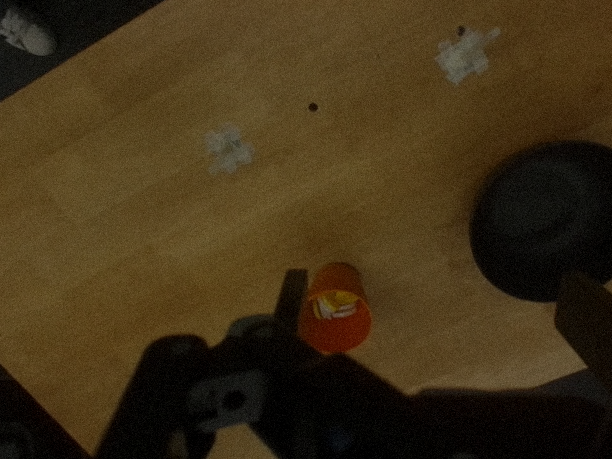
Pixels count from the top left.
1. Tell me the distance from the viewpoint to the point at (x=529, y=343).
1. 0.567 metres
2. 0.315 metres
1
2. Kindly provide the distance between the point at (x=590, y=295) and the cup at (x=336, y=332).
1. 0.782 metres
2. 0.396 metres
2
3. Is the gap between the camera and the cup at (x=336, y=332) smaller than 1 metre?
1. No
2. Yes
2
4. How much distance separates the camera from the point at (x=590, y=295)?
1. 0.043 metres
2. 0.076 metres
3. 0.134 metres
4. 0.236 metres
3
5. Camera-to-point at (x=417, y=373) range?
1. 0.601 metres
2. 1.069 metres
1
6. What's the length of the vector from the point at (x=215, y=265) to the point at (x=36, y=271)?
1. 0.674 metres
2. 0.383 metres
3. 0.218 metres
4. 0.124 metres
3
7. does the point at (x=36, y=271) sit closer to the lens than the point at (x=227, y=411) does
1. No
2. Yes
1
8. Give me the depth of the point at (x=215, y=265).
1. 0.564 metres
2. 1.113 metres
1
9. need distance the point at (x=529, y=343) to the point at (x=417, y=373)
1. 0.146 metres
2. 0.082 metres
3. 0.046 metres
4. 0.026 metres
1
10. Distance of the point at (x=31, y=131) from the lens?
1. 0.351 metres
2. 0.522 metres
2
